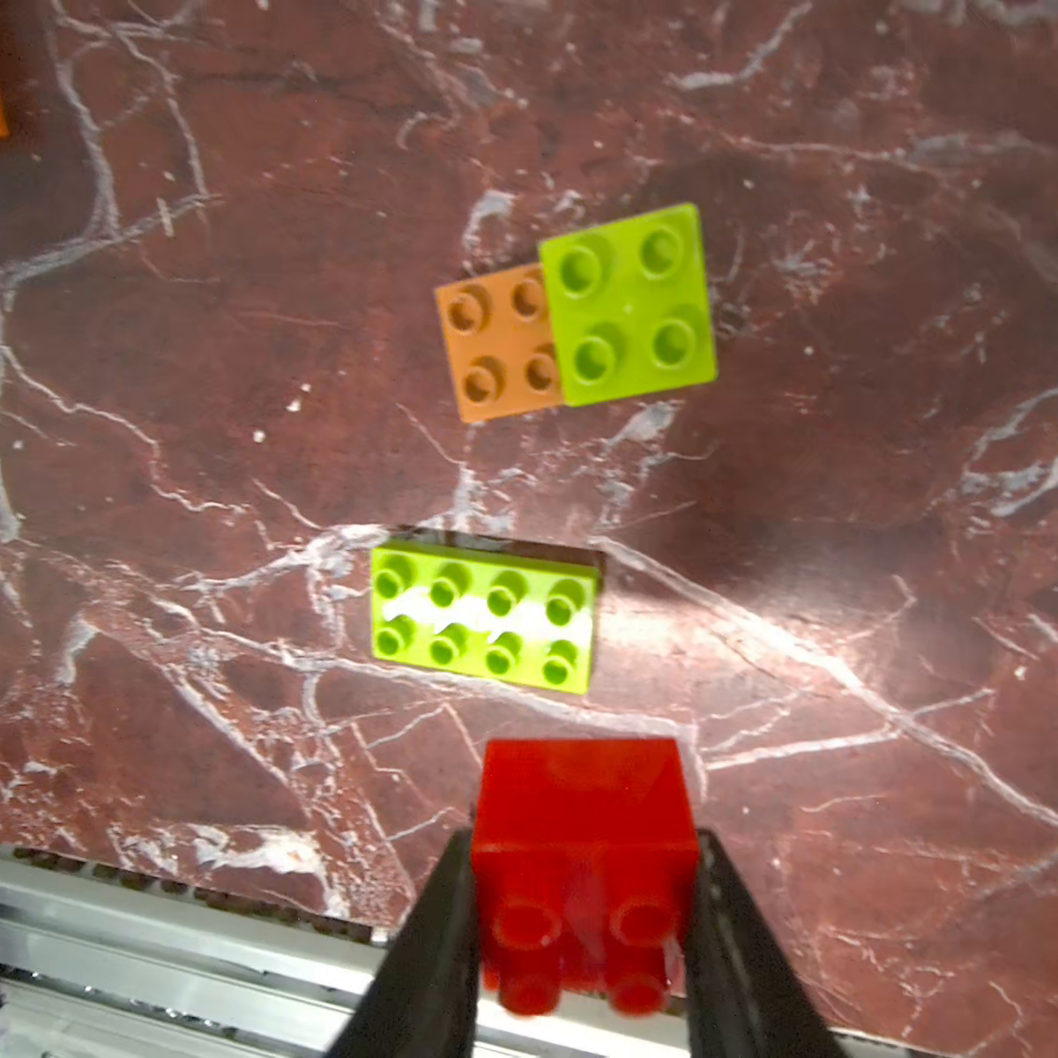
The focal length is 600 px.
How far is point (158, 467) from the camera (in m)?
0.19
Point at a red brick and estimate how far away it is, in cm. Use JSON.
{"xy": [585, 808], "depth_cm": 8.5}
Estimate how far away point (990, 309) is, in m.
0.13
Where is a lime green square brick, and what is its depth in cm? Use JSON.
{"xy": [626, 304], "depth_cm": 12.0}
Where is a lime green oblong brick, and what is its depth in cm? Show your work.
Position in the image: (486, 615)
Edge pixels: (371, 601), (596, 626)
Apparent span = √((596 - 371)² + (626 - 601)²) = 226 px
True span ≈ 6.4 cm
Distance from the camera = focal length · true span / apparent span = 600 · 6.4 / 226 = 17.0 cm
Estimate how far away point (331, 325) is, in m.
0.17
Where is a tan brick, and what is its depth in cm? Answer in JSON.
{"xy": [495, 344], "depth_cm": 14.7}
